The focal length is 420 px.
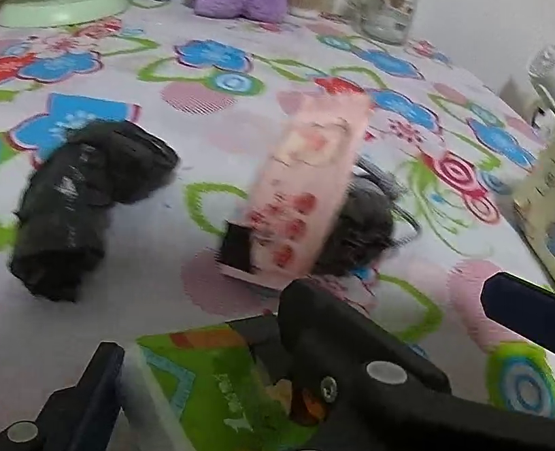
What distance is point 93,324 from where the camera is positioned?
138 mm

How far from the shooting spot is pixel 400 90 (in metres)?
0.393

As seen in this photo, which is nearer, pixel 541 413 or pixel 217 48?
pixel 541 413

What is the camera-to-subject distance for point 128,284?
155 mm

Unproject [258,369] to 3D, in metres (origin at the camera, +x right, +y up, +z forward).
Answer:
(-0.004, -0.034, 0.096)

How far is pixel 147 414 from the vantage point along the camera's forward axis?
3.30 inches

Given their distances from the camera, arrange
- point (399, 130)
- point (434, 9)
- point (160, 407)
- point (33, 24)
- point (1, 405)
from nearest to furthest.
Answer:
point (160, 407) < point (1, 405) < point (399, 130) < point (33, 24) < point (434, 9)

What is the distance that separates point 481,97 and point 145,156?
1.474ft

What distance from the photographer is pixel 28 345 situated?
4.89 inches

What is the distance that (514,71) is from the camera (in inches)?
31.08

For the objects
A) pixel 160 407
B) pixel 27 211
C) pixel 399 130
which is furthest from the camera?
pixel 399 130

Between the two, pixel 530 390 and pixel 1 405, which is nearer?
pixel 1 405

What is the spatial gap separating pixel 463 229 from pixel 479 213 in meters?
0.031

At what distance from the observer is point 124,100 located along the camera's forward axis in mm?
266

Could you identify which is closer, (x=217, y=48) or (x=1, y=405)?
(x=1, y=405)

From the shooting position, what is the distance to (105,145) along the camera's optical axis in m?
0.160

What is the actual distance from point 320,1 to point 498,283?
532 mm

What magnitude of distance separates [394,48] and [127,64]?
378 mm

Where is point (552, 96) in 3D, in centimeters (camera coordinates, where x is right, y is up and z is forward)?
(54.5, 25.2, 66.1)

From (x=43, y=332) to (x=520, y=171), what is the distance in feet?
1.212

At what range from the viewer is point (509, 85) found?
81.3 centimetres

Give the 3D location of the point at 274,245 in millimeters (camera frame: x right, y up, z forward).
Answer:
(-1, -7, 159)

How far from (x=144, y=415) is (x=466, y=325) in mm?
150
